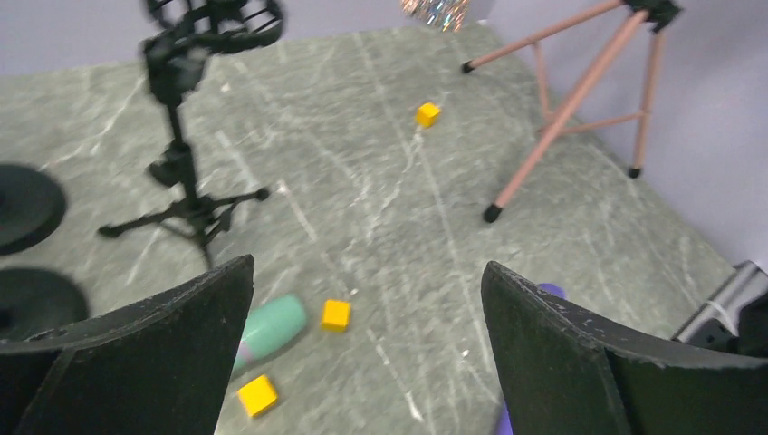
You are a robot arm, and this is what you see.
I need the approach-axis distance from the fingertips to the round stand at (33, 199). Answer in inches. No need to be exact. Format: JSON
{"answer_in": 7}
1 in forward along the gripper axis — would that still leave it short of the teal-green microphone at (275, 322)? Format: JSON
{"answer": true}
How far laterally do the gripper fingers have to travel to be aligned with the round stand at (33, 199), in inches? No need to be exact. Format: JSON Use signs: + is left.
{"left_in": 14}
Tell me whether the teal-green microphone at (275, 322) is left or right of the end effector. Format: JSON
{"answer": "left"}
